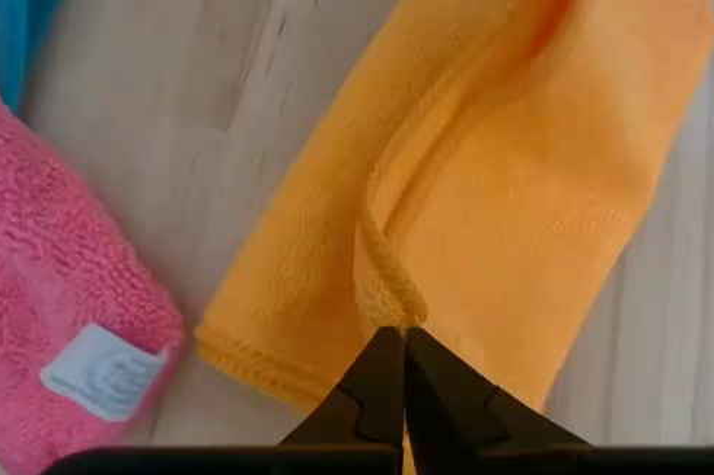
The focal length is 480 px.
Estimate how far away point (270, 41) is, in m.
0.176
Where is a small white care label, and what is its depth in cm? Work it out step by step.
Location: (102, 372)
Edges: (68, 347), (145, 391)
Size in pixels = √((145 − 68)² + (391 − 347)²) = 89 px
Physical size ≈ 2.3 cm
Depth = focal length × physical size / size in pixels = 480 × 2.3 / 89 = 12.4 cm
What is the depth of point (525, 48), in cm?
17.1
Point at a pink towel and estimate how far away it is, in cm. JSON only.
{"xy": [22, 270], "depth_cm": 12.6}
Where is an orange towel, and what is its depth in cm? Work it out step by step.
Location: (449, 220)
Edges: (327, 112), (613, 264)
Size in pixels = √((613 − 327)² + (264 − 112)²) = 324 px
Physical size ≈ 11.7 cm
Depth = focal length × physical size / size in pixels = 480 × 11.7 / 324 = 17.3 cm
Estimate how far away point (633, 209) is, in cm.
17.4
